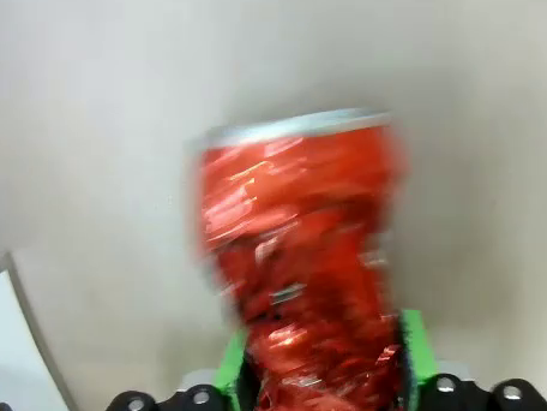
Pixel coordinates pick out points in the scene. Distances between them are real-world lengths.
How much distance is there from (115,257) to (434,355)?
12.6 cm

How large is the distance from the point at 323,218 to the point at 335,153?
0.014 metres

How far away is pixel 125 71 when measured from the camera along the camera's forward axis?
0.135 m

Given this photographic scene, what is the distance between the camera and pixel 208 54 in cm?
13.3

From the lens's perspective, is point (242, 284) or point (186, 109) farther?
point (186, 109)

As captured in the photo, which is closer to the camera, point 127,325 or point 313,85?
point 313,85

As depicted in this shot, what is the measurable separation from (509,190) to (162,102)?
0.123 m

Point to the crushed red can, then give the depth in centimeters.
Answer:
(299, 322), 10.3 centimeters

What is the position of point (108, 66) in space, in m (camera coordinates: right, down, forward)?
(-0.056, -0.047, 0.135)

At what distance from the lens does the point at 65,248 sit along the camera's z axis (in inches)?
5.94

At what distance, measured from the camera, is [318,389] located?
11.1 cm

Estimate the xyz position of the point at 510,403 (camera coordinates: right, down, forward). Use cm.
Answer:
(5.5, 4.6, 8.4)

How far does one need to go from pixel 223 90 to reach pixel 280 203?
58mm

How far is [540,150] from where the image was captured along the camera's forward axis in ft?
0.437

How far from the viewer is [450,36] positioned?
0.127m

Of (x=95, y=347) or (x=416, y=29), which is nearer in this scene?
(x=416, y=29)

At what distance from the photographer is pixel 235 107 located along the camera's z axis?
0.447ft

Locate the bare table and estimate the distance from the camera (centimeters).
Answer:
[533, 107], 13.0 centimeters

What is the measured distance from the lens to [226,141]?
3.72 inches
